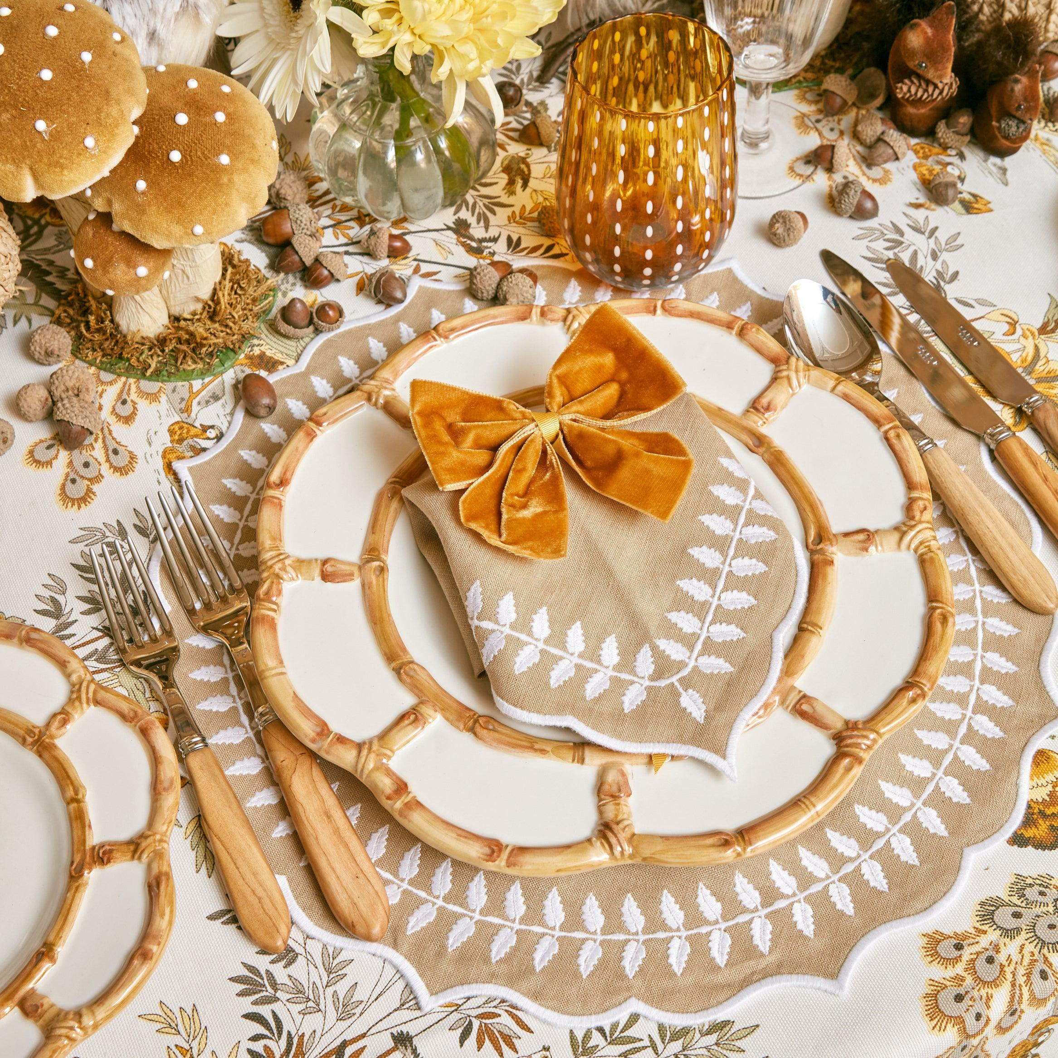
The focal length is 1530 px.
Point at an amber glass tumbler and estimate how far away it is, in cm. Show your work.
Pixel: (647, 151)
Endpoints: (639, 289), (656, 14)
Span in pixels = sqrt((656 - 639)^2 + (289 - 14)^2) = 276 px
True span: about 12.8 cm
Depth = focal length * true span / span in pixels = 1530 * 12.8 / 276 = 71.0 cm
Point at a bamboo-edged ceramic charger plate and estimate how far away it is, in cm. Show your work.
Pixel: (533, 780)
Endpoints: (253, 631), (946, 589)
Span in pixels = sqrt((946 - 253)^2 + (631 - 589)^2) = 694 px
True span: about 27.2 cm
Depth = focal length * true span / span in pixels = 1530 * 27.2 / 694 = 60.0 cm
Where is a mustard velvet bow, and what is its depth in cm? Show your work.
Pixel: (563, 430)
Endpoints: (436, 480), (684, 389)
Span in pixels = sqrt((684 - 436)^2 + (480 - 389)^2) = 264 px
True span: about 10.5 cm
Depth = focal length * true span / span in pixels = 1530 * 10.5 / 264 = 60.9 cm
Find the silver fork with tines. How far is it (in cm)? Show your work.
Pixel: (283, 749)
Endpoints: (162, 495), (375, 939)
Span in pixels = sqrt((375 - 162)^2 + (939 - 495)^2) = 492 px
True span: about 19.2 cm
Depth = focal length * true span / span in pixels = 1530 * 19.2 / 492 = 59.7 cm
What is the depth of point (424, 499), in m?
0.61
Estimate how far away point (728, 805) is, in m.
0.56
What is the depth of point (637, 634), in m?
0.58
